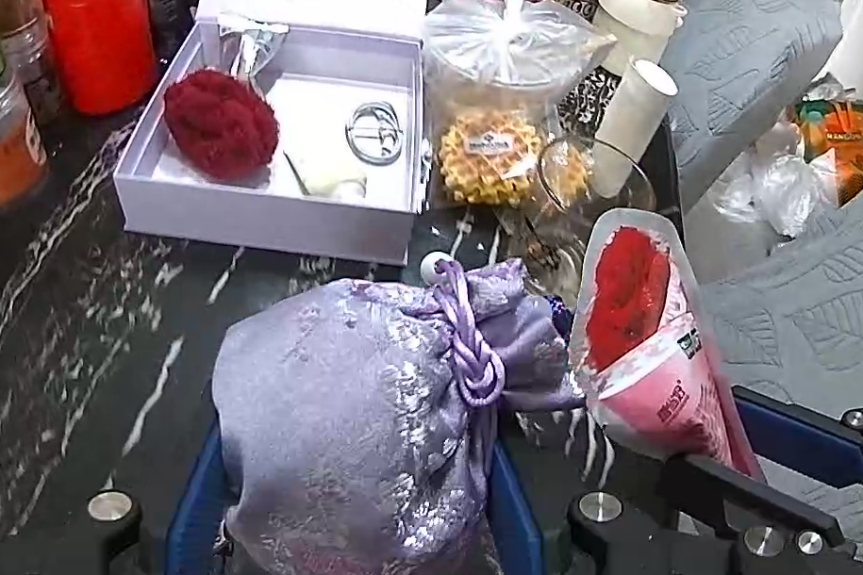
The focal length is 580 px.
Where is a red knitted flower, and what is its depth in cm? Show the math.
Position in the image: (218, 121)
Edge pixels: (193, 168), (244, 82)
Size in pixels = sqrt((244 - 193)^2 + (168 - 82)^2) = 100 px
Actual size ≈ 8.1 cm
Distance = focal length * actual size / size in pixels = 580 * 8.1 / 100 = 47.0 cm
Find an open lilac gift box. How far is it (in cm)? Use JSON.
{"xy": [276, 210], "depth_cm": 40.3}
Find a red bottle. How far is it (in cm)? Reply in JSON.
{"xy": [95, 31], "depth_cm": 44.7}
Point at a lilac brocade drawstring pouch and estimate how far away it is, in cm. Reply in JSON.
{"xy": [371, 427], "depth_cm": 8.8}
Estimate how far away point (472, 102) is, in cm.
47.3
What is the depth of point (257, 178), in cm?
46.9
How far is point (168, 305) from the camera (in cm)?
39.7
